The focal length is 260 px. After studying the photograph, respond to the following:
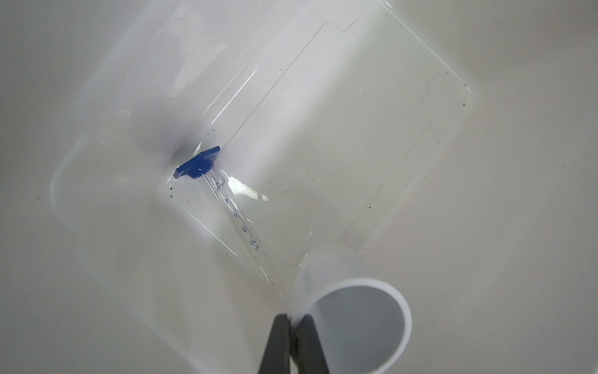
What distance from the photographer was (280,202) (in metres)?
0.25

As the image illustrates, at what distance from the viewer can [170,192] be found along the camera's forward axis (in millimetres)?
237

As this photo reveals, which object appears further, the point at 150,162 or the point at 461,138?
the point at 461,138

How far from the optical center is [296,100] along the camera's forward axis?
0.25 meters

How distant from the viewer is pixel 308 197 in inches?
9.83

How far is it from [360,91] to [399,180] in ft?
0.29

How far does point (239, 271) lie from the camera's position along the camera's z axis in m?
0.25

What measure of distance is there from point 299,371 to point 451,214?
0.791 ft

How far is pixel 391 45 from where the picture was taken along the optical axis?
0.25m

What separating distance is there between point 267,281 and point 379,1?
0.27m

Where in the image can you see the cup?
(361, 333)

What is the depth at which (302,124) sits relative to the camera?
24.7 centimetres

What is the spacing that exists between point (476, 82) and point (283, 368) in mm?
289

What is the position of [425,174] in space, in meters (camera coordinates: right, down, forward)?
(0.125, -0.011, 0.257)

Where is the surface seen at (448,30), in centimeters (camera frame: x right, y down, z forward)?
(13.6, -13.3, 23.5)

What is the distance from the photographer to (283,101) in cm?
24.5

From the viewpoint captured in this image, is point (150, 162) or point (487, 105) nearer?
point (150, 162)
